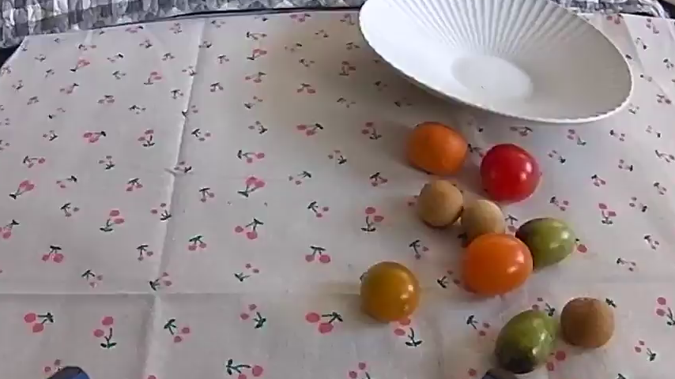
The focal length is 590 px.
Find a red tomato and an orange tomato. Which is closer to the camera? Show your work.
Red tomato: pixel (510, 172), depth ≈ 33.6 cm
Orange tomato: pixel (496, 261), depth ≈ 29.1 cm
Depths: 29.1 < 33.6
Closer to the camera: orange tomato
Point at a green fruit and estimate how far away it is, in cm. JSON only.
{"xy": [527, 339], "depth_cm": 26.0}
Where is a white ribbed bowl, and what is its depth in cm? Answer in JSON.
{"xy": [496, 47], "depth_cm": 45.7}
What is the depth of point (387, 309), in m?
0.287
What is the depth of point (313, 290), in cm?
31.2
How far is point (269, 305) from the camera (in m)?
0.305
